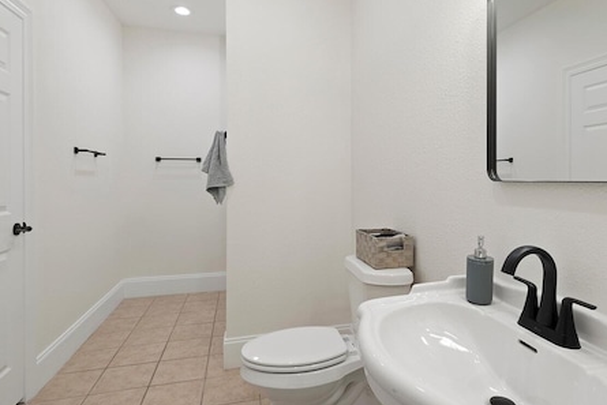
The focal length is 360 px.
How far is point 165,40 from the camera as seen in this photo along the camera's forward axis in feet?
12.0

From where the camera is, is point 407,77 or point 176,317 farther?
point 176,317

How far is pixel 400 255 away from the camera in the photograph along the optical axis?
160cm

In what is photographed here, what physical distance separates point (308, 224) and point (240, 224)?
0.44 m

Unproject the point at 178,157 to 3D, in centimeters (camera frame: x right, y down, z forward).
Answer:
(-121, -46, 376)

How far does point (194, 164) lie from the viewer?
380cm

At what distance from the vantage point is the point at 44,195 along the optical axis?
2.28 m

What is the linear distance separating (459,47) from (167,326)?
2.85m

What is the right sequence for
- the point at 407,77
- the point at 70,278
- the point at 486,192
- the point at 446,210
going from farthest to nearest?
the point at 70,278 → the point at 407,77 → the point at 446,210 → the point at 486,192

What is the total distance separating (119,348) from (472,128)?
2679mm

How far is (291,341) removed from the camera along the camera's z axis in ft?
5.31

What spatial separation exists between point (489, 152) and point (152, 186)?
336 cm

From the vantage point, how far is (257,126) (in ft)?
7.66

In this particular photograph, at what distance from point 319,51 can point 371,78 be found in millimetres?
505

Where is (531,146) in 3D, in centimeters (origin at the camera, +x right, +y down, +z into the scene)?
(66, -16, 96)

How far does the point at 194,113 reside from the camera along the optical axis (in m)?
3.74

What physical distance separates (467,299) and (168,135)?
132 inches

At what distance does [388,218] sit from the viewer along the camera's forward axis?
1.91 meters

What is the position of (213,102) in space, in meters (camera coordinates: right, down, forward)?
(-0.89, -1.03, 3.77)

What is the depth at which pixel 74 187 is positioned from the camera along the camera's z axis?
8.73 feet

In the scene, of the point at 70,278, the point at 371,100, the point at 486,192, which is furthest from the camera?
the point at 70,278

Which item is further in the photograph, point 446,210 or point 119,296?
point 119,296

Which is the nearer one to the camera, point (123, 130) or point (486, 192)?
point (486, 192)
